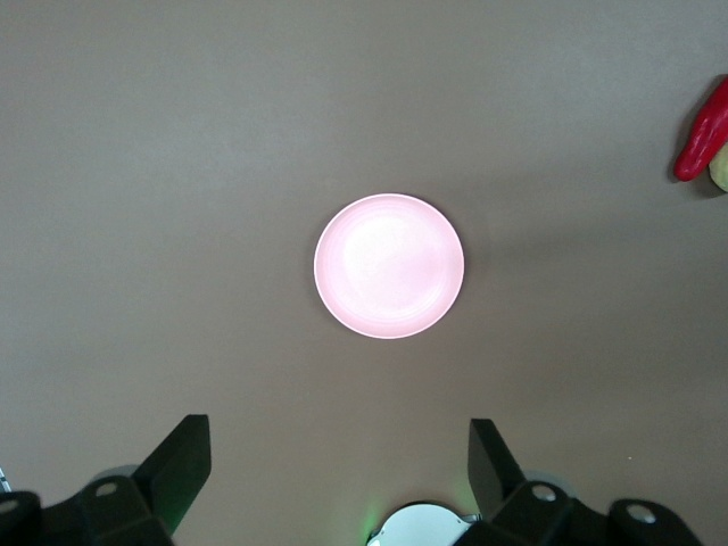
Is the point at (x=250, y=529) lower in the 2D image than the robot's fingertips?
yes

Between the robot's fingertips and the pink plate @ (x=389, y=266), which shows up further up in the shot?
the pink plate @ (x=389, y=266)

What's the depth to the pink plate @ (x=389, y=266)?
approximately 0.605 metres

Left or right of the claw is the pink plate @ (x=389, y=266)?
right

